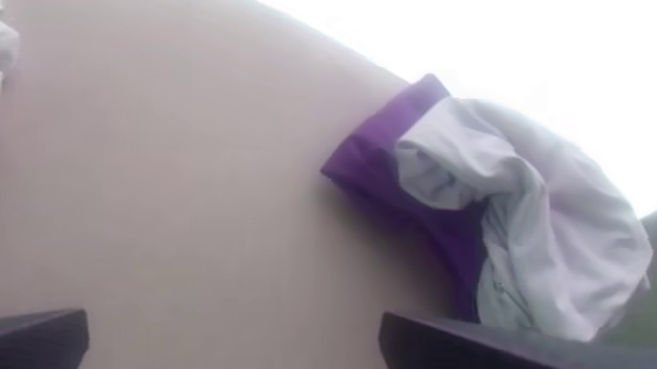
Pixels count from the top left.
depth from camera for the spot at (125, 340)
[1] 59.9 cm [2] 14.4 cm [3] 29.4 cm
3
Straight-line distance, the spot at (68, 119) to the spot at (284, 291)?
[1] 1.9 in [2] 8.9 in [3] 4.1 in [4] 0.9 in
2
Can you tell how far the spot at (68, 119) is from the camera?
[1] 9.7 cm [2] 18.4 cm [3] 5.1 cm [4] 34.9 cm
4
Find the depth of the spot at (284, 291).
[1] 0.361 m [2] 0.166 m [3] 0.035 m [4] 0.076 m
1
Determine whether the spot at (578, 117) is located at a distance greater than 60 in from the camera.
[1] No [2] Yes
1
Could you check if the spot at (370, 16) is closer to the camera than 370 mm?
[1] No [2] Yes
1
